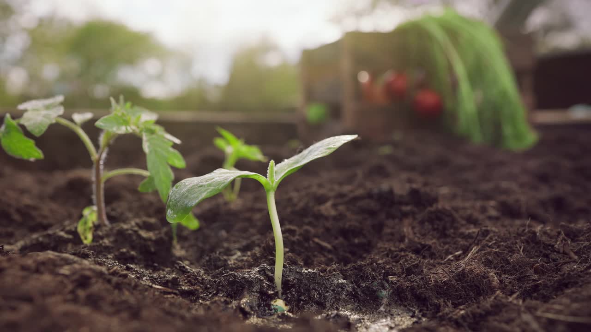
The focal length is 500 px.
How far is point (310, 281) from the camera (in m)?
0.24
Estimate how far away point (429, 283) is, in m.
0.23
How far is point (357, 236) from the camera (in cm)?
30.0
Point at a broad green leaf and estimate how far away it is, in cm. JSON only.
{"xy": [202, 191], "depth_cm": 21.3}
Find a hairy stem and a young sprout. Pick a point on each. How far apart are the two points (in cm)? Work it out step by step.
Hairy stem: pixel (277, 240), depth ≈ 22.8 cm
Young sprout: pixel (270, 182), depth ≈ 22.8 cm
Difference across the image ≈ 2.7 cm
Depth difference = 22.8 - 22.8 = 0.0 cm
Distance = √(difference across the image² + depth difference²) = √(2.7² + 0.0²) = 2.7 cm
